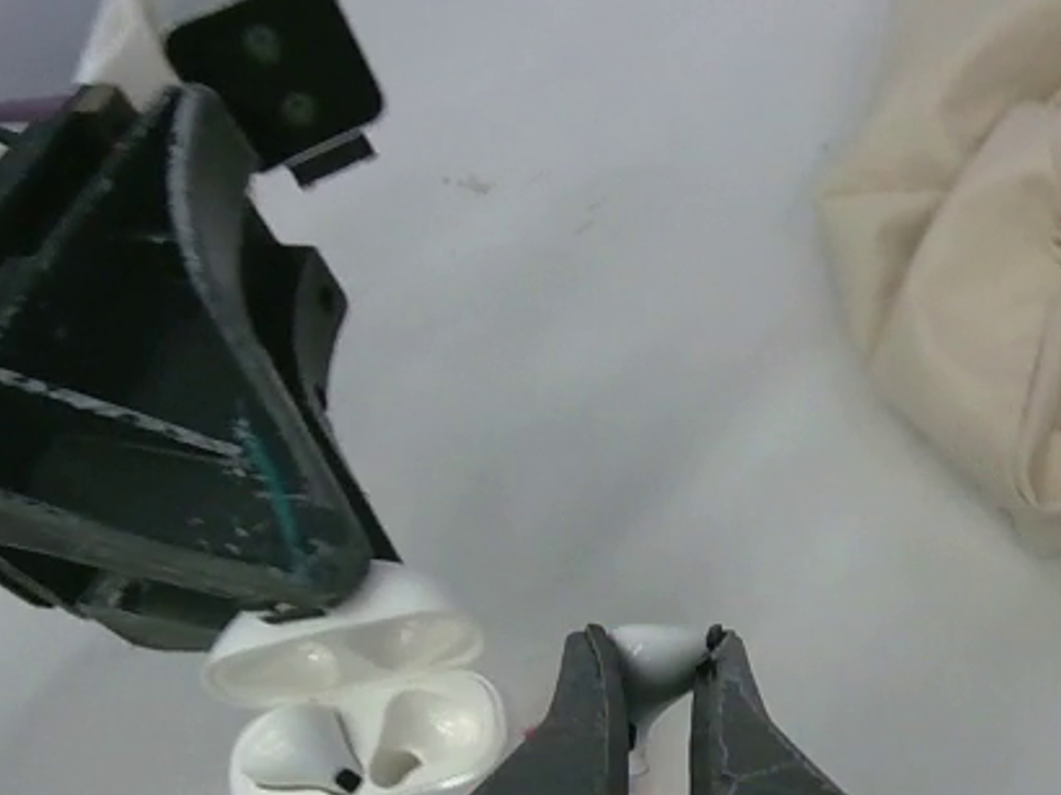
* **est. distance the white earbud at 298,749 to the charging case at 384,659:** 2.0 centimetres
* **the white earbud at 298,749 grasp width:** 1.9 centimetres
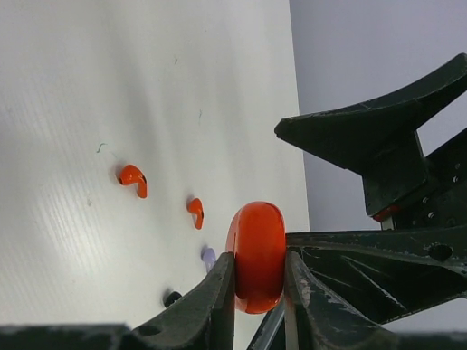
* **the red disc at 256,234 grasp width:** 1.9 centimetres
